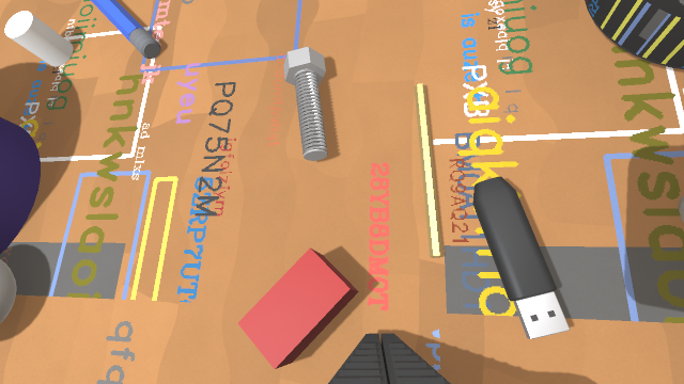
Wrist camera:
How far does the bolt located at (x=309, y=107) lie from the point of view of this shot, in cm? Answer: Maybe 15.3 centimeters.
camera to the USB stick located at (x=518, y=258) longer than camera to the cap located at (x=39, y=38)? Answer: no
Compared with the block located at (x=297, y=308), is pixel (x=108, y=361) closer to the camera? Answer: no
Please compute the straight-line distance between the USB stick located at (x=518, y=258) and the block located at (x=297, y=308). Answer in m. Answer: Somewhere around 0.073 meters.
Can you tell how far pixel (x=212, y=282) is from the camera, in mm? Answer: About 152 millimeters from the camera.
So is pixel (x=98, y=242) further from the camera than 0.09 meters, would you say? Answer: yes
